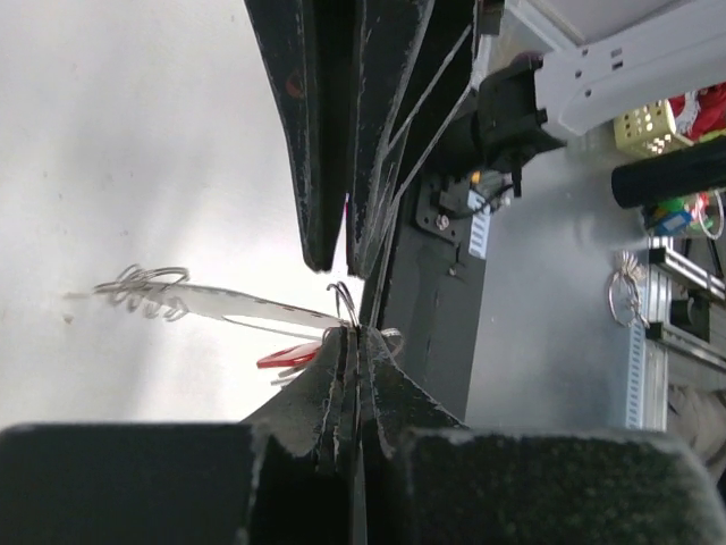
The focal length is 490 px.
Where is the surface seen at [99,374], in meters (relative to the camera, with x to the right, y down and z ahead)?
(-0.183, 0.070, 0.338)

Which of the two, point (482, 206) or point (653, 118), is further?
point (653, 118)

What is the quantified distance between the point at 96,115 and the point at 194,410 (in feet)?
0.750

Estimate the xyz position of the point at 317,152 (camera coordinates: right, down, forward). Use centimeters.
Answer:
(-1.2, -3.2, 13.0)

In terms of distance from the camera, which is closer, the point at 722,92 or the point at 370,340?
the point at 370,340

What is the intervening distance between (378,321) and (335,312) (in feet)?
0.179

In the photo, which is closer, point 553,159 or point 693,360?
point 553,159

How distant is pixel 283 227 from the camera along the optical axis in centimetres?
43.0

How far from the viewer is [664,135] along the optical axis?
73.8 cm

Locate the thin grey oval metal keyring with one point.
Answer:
(218,304)

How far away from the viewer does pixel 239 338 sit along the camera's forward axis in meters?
0.397

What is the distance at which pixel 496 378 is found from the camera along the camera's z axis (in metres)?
0.563

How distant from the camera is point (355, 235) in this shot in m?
0.139

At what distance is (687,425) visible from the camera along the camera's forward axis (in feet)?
2.768

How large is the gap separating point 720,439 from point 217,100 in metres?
1.006

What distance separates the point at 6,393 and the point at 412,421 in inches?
13.06

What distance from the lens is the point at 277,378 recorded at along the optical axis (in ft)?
1.350

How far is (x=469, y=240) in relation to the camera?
558 millimetres
